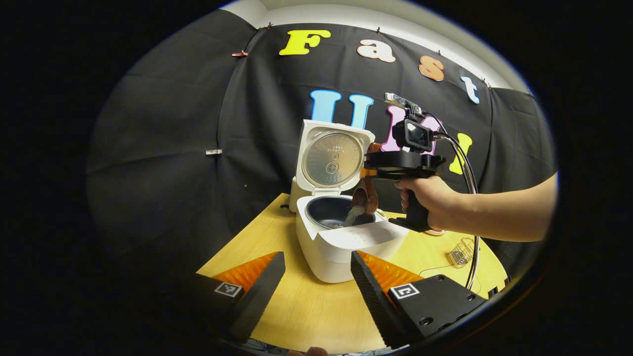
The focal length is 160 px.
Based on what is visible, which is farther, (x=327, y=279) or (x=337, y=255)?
(x=327, y=279)

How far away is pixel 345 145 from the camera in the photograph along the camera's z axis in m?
0.447

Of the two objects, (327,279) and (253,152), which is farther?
(253,152)

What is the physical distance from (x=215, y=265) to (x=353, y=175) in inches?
21.02

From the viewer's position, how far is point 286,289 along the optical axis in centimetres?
28.4

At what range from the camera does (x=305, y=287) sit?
29.9 cm

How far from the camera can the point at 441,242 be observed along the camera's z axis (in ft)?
1.588

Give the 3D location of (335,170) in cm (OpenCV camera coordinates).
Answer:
(5.9, -3.8, 49.7)

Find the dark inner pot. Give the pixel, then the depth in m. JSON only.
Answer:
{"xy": [329, 212], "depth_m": 0.524}

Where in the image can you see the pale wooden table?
(306, 311)

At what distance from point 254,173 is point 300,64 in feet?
2.447

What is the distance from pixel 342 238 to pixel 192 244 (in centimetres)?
85.8

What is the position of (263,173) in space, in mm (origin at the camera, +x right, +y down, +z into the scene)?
(-297, -51, 848)

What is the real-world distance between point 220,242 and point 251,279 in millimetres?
1041

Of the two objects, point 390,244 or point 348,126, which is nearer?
point 390,244

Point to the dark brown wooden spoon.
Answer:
(365, 196)

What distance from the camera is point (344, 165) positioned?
1.622 feet

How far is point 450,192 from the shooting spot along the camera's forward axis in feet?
0.552

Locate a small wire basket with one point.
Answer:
[461,252]

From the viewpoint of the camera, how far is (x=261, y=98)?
2.297 ft

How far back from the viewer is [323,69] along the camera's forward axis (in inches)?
24.88

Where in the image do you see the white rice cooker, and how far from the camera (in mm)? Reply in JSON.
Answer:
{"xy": [346, 247], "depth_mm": 256}
